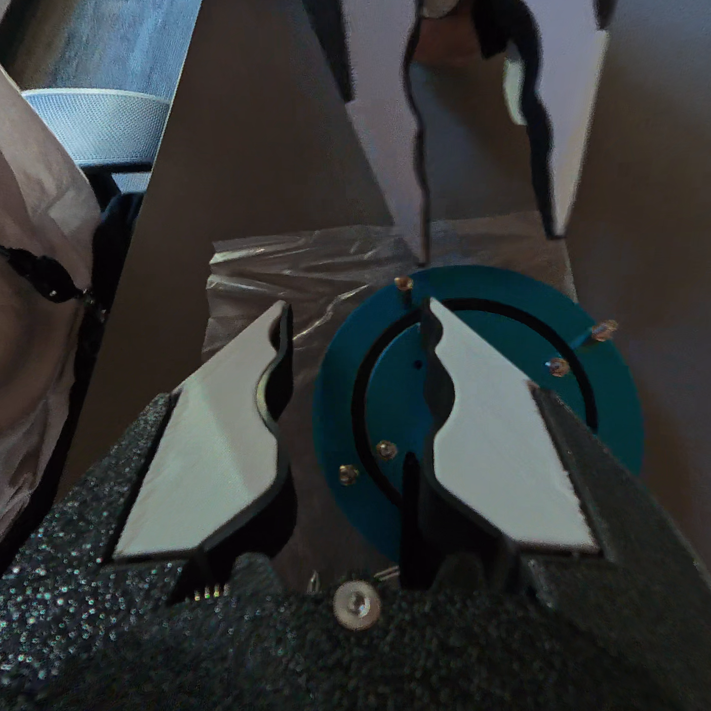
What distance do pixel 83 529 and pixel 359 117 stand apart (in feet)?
0.463

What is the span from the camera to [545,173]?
5.63 inches

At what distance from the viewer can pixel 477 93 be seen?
0.224 meters

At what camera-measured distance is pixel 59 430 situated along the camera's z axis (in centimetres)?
29.7

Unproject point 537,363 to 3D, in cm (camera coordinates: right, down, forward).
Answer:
(7.0, 0.2, 15.5)

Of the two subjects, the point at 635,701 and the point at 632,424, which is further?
the point at 632,424

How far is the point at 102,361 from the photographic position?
0.204 metres

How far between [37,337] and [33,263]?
5.2cm

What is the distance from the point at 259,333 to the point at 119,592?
0.067 metres

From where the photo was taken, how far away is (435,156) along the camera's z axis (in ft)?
0.706

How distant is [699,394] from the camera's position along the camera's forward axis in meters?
0.169

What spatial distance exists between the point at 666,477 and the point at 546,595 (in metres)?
0.145

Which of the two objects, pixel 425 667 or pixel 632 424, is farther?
pixel 632 424

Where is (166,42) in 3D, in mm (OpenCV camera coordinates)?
(-619, -1032, 1318)

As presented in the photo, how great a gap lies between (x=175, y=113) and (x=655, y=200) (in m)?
0.268

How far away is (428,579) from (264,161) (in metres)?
0.217

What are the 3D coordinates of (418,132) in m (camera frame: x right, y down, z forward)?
(0.022, -0.078, 0.140)

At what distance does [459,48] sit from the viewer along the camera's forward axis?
0.181m

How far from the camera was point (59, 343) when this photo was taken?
0.291m

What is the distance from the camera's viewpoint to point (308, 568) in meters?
0.168
